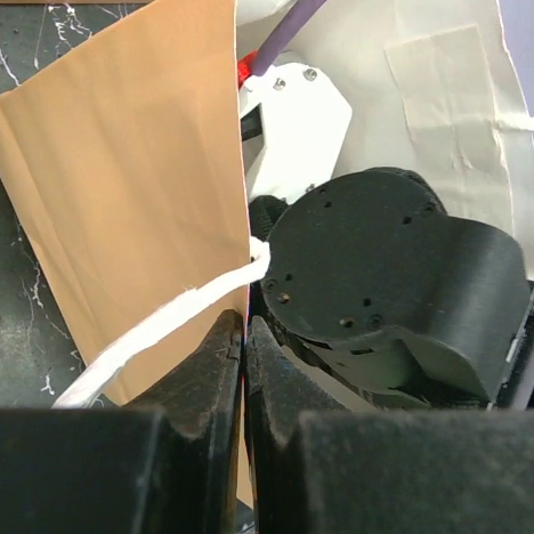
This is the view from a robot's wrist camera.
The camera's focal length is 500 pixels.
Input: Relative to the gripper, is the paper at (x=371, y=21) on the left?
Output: no
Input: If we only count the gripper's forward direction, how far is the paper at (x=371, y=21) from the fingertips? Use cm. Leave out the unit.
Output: 12.8
